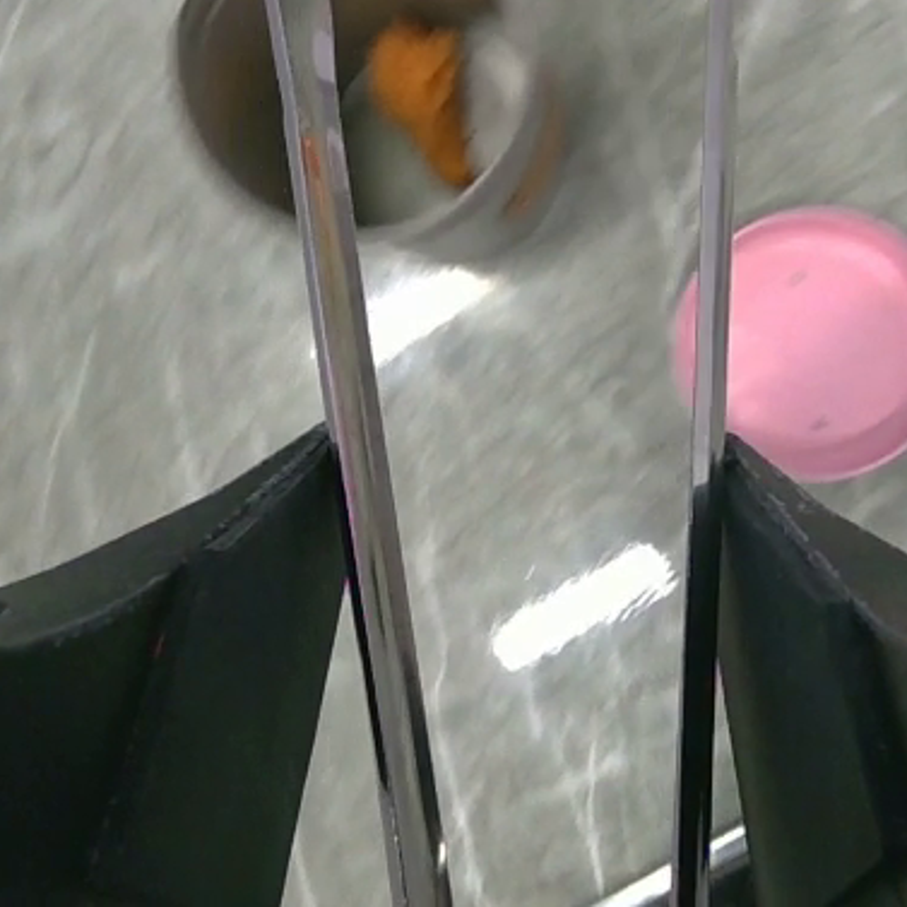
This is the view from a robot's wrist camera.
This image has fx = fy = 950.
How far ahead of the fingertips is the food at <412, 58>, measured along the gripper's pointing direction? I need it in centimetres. About 24.6 cm along the axis.
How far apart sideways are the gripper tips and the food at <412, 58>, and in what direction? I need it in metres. Around 0.060 m left.
